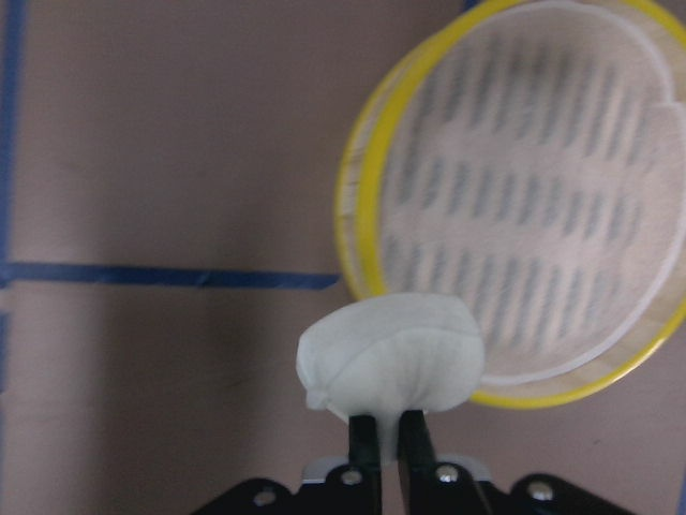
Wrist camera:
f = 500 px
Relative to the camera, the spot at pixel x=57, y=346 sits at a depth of 28 cm.
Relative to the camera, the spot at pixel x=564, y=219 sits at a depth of 29 cm.
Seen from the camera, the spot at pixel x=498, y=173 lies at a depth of 29 cm.
